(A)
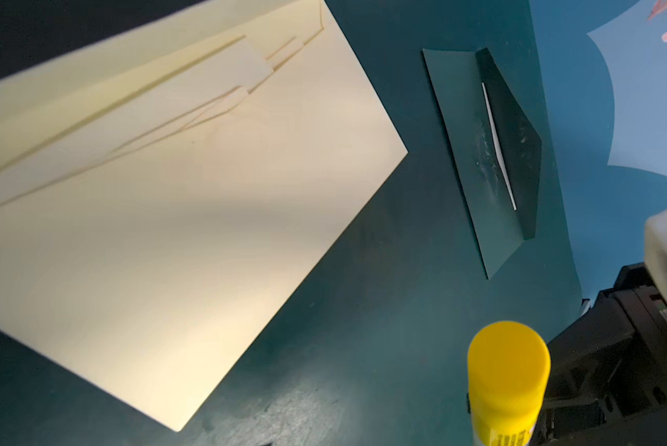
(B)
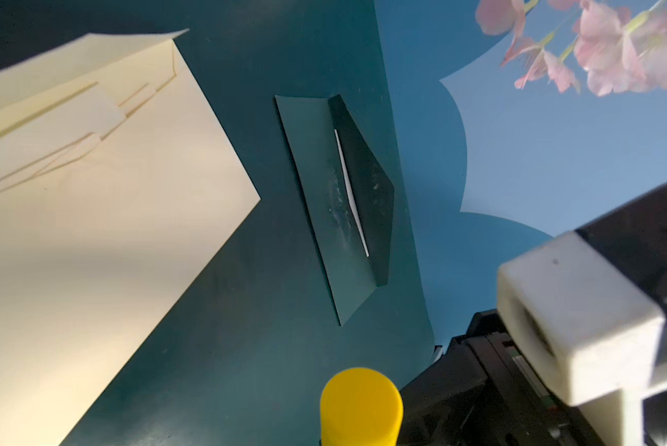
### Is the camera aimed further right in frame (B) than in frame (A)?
yes

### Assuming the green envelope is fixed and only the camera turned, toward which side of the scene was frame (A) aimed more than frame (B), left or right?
left

